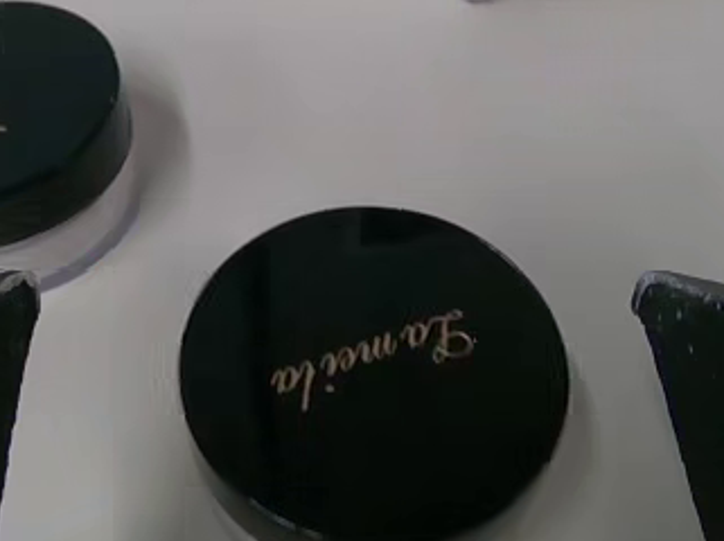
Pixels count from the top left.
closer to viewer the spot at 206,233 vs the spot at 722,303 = spot at 722,303
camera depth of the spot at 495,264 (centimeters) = 12.6
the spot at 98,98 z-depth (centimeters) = 14.8
